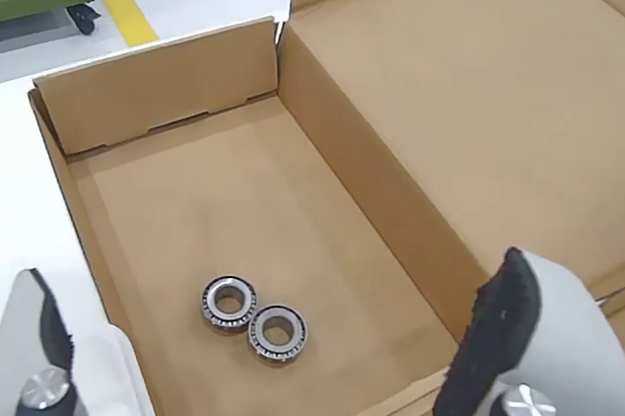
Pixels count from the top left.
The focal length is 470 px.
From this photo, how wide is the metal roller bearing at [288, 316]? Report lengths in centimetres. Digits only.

3.7

